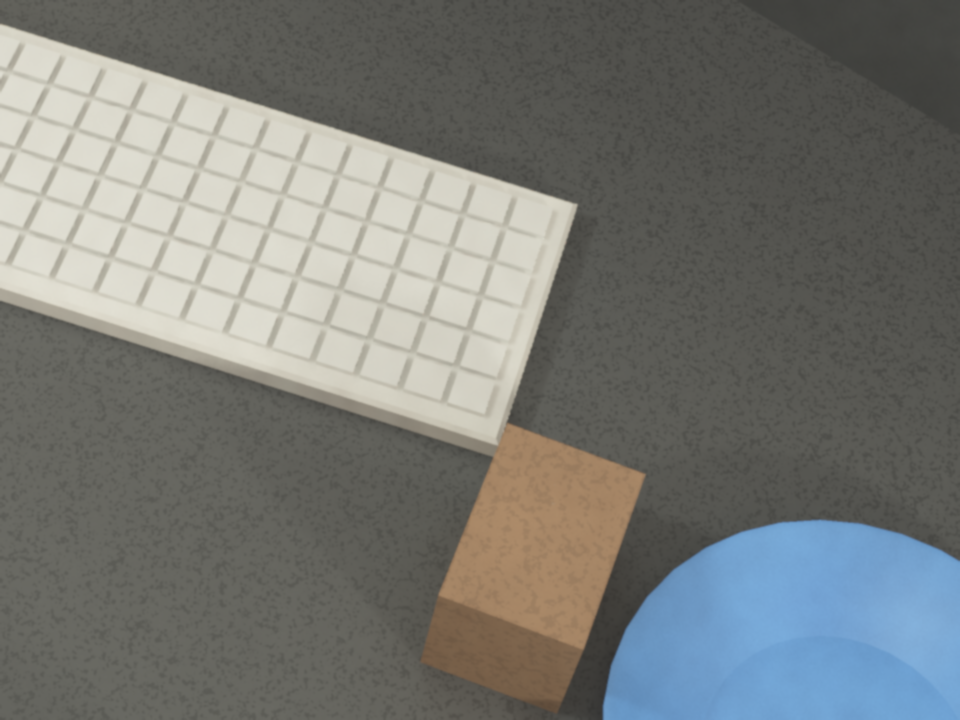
How far into the scene is the box at (531, 568), counting from the camera (inches)? Reply in plain English. -> From the viewpoint of this photo, the box at (531, 568) is 33.6 inches away.
depth from camera for the keyboard at (269, 243)
Measure in inches. Reply in plain English. -> The range from the camera to the keyboard at (269, 243) is 38.2 inches.
Checking: how far is point (631, 276) from my camera right now (inches)? Reply in plain English. -> Relative to the camera, point (631, 276) sits at a depth of 39.6 inches.
What's the distance to point (210, 98) from the camera position (inches)? Reply in plain English. -> Relative to the camera, point (210, 98) sits at a depth of 39.7 inches.
